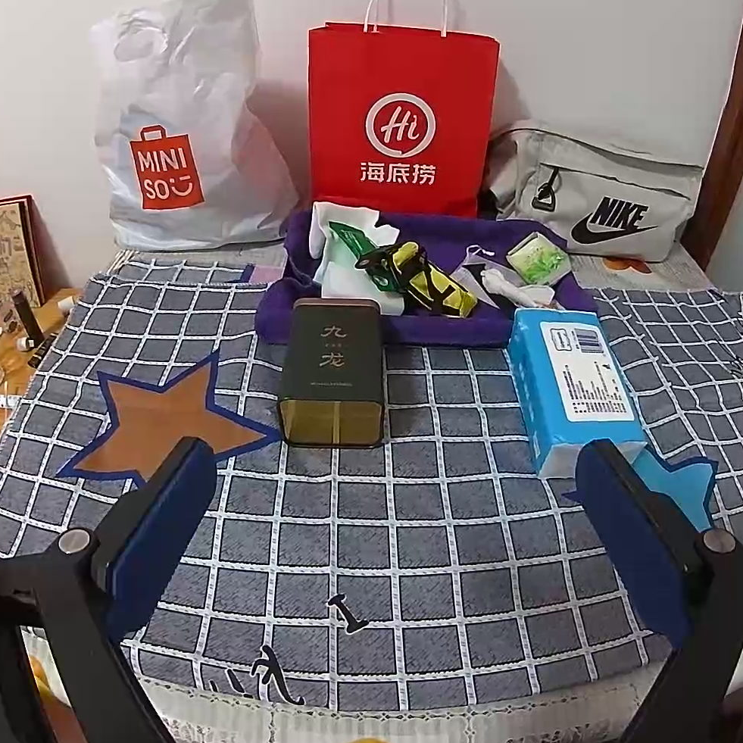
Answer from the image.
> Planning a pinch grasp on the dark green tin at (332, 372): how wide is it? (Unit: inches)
About 3.1 in.
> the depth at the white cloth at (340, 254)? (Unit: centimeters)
Approximately 51.6 cm.
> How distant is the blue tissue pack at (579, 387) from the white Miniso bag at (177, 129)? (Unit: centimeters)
Approximately 47.4 cm.
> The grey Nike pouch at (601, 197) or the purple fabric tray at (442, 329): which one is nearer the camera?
The purple fabric tray, it seems.
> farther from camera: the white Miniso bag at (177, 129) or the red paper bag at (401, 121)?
It's the red paper bag.
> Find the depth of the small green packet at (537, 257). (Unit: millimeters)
547 mm from the camera.
